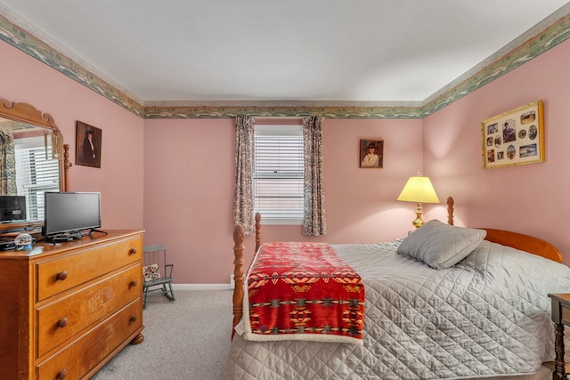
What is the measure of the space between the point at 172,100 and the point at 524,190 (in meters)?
4.14

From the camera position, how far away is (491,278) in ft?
5.89

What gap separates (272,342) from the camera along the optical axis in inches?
63.7

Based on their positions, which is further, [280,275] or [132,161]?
[132,161]

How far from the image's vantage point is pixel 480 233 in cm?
209

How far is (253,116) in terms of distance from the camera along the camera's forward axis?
385 centimetres

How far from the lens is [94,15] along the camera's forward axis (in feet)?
6.70

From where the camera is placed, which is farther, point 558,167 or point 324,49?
point 324,49

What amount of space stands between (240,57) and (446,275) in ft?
8.38

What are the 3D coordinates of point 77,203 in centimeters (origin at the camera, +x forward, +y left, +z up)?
(221, 169, -11)

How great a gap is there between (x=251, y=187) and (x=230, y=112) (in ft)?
3.65

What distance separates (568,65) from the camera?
1.94m

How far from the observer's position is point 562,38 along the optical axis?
198 cm

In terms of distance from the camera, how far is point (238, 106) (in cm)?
386

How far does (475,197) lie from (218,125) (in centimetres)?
329

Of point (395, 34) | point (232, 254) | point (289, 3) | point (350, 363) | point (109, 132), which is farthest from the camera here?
point (232, 254)

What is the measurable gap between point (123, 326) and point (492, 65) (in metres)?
4.15

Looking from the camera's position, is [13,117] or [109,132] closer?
[13,117]

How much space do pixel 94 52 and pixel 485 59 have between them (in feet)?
12.5

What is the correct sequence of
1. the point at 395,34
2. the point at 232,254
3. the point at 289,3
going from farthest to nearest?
the point at 232,254 > the point at 395,34 > the point at 289,3

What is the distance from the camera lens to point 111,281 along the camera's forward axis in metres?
2.13

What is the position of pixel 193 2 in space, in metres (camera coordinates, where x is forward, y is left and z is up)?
(1.90, 0.64, 1.32)

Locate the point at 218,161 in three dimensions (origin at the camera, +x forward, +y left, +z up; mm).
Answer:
(3867, 950, 408)
